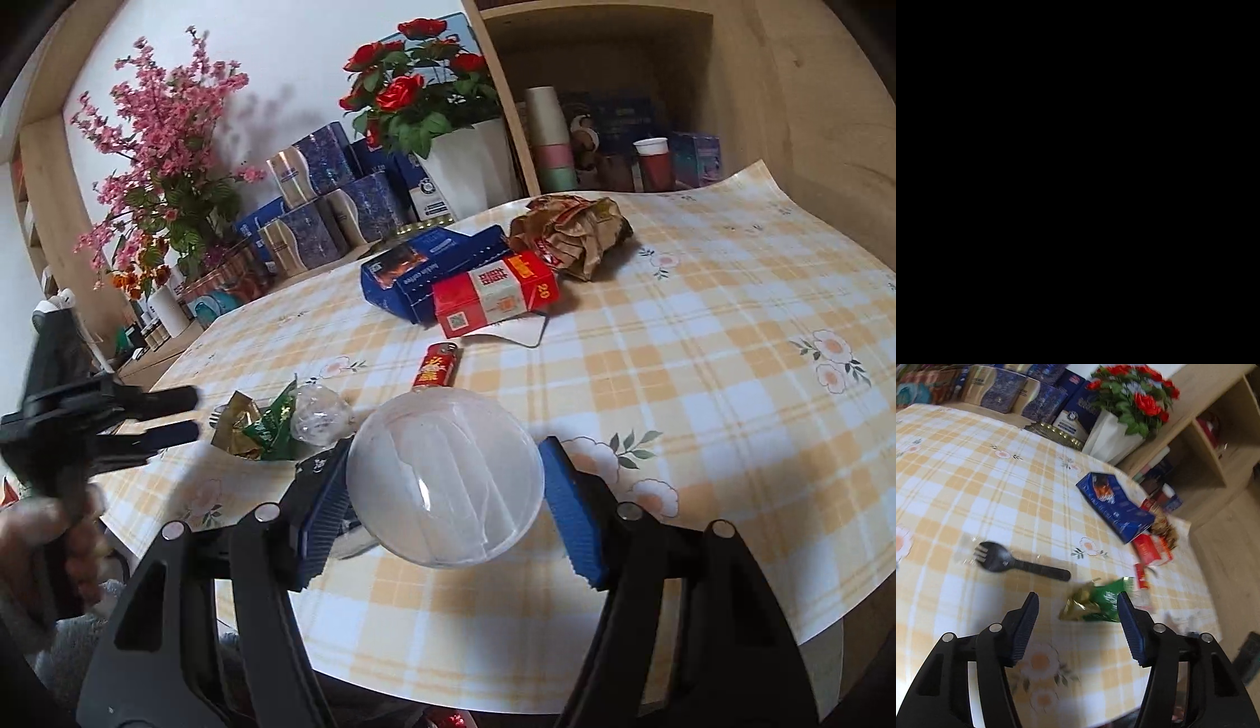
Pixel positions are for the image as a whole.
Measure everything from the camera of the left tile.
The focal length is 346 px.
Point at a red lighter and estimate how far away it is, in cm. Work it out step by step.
Pixel: (438, 364)
Edges: (421, 361), (456, 372)
Size in pixels = sqrt((456 - 421)**2 + (372 - 361)**2) = 37 px
True size ~ 2.6 cm
Distance from the camera = focal length * true size / size in pixels = 346 * 2.6 / 37 = 24.3 cm
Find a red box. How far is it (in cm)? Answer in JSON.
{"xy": [496, 294], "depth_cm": 23.5}
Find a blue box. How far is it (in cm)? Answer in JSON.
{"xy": [426, 269], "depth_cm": 28.6}
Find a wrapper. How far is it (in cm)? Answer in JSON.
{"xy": [260, 425], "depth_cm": 21.0}
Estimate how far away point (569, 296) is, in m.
0.27
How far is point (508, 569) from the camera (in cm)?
12.2
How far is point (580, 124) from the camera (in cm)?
55.7
